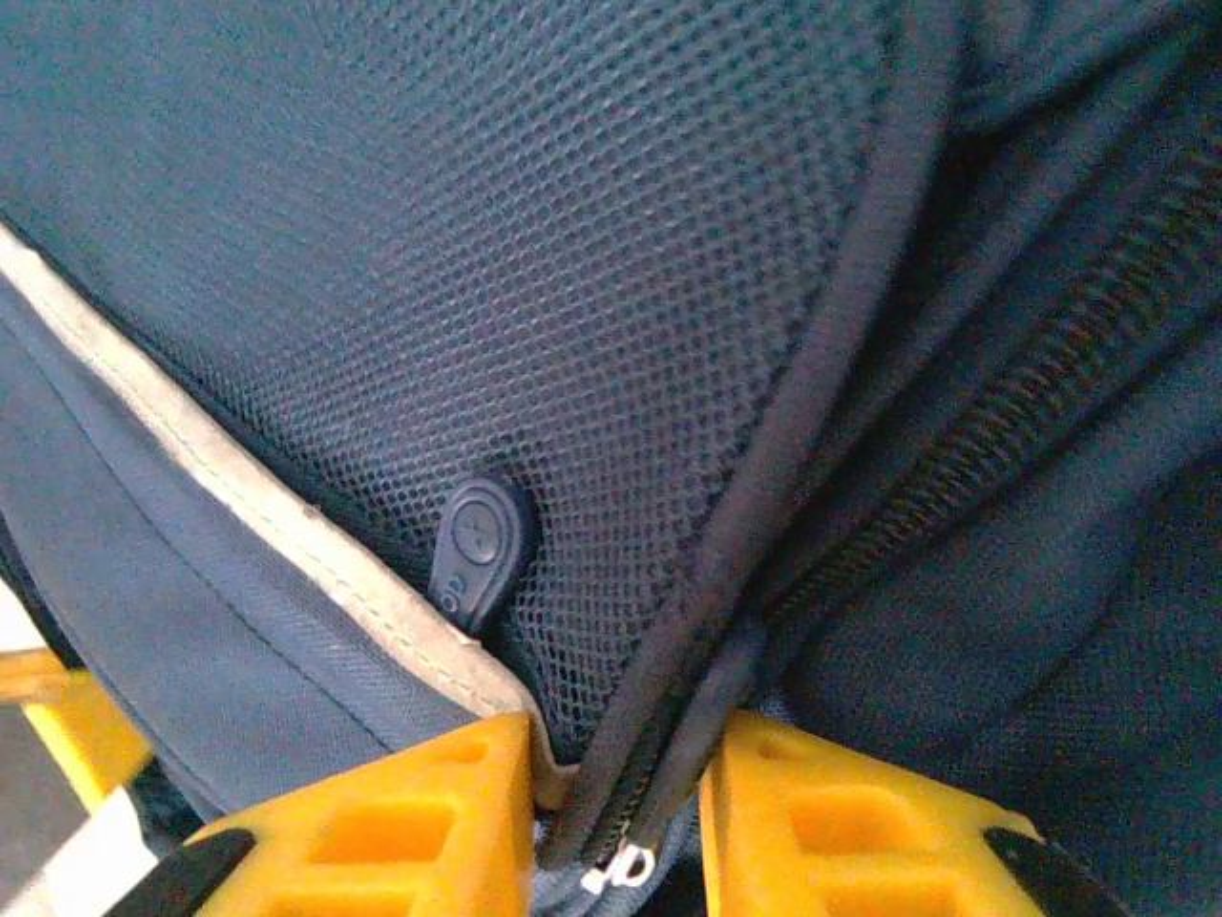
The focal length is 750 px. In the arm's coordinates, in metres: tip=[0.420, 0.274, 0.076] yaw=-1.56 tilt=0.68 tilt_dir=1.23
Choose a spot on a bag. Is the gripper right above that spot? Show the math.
Bag: at (812, 306)
Where the gripper would land: (616, 750)
Error right in the picture: about 0.023 m
Error up in the picture: about 0.054 m
Picture right, in the arm's axes = (cos(yaw), sin(yaw)) = (cos(-1.56), sin(-1.56)) = (0.011, -1.000)
Picture up, in the arm's axes = (-sin(yaw), cos(yaw)) = (1.000, 0.011)
Move = error right * picture right + error up * picture up = 0.023 * (0.011, -1.000) + 0.054 * (1.000, 0.011) = (0.054, -0.022) m
New position = tip + move = (0.420, 0.274) + (0.054, -0.022) = (0.474, 0.252) m
Length of the move = sqrt(0.054^2 + (-0.022)^2) = 0.058 m
Lined up (within 0.02 m)? 0.058 >= 0.02, so no
